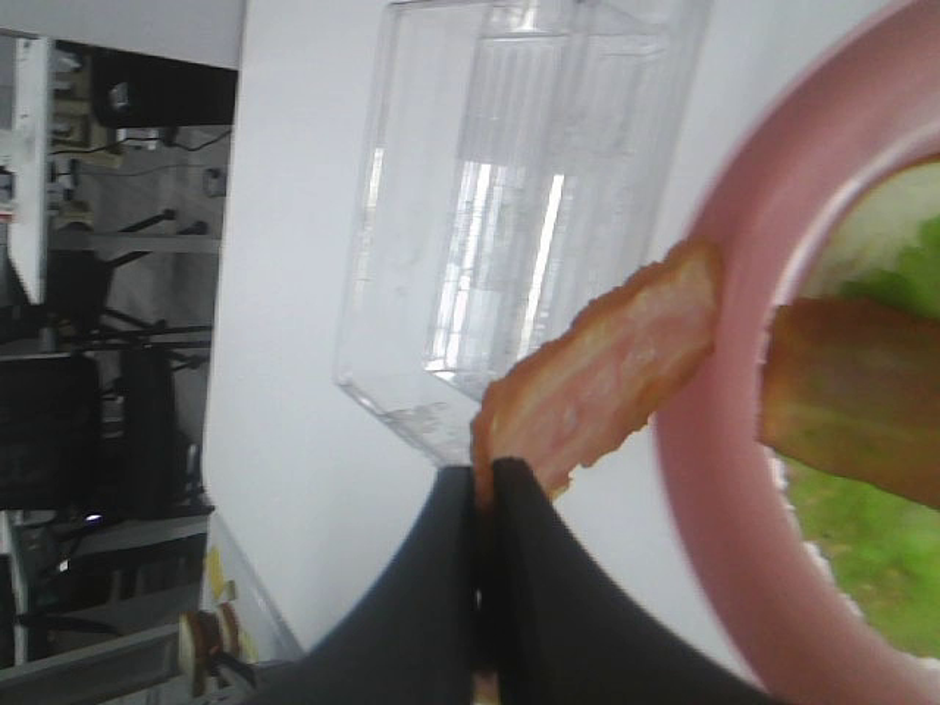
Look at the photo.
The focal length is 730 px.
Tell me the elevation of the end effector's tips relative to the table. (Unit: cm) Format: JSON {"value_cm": 14.4}
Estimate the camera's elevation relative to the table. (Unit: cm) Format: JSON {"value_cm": 21.4}
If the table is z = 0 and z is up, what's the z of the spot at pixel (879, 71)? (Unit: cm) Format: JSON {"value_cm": 1.9}
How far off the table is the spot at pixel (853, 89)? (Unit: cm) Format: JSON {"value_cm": 2.0}
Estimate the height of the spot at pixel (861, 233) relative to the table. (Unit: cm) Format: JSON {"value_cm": 2.2}
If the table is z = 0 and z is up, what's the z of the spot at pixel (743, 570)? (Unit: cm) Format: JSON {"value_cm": 1.9}
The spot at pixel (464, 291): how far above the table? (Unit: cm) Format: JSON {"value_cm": 0.0}
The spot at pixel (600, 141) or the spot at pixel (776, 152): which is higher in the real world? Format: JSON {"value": "spot at pixel (776, 152)"}
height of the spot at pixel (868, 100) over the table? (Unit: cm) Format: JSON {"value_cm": 1.6}
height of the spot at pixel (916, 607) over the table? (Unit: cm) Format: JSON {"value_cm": 2.4}
